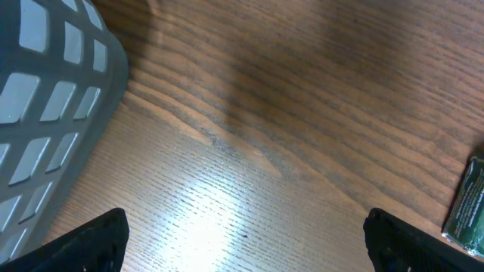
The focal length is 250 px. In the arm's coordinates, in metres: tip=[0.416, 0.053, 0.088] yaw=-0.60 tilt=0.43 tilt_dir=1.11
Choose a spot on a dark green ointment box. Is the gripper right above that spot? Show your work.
Dark green ointment box: at (463, 233)
Spot straight below the gripper: (250, 175)
Gap right in the image ~ 0.150 m
Gap up in the image ~ -0.034 m
Image right, in the arm's axes = (cos(yaw), sin(yaw)) = (cos(-0.60), sin(-0.60)) = (0.825, -0.565)
Image up, in the arm's axes = (-sin(yaw), cos(yaw)) = (0.565, 0.825)
Move = gap right * image right + gap up * image up = 0.150 * (0.825, -0.565) + (-0.034) * (0.565, 0.825) = (0.105, -0.113) m
Target = tip + move = (0.416, 0.053) + (0.105, -0.113) = (0.521, -0.060) m
Distance to move = sqrt(0.105**2 + (-0.113)**2) = 0.154 m
Lined up (within 0.02 m)? 0.154 >= 0.02, so no
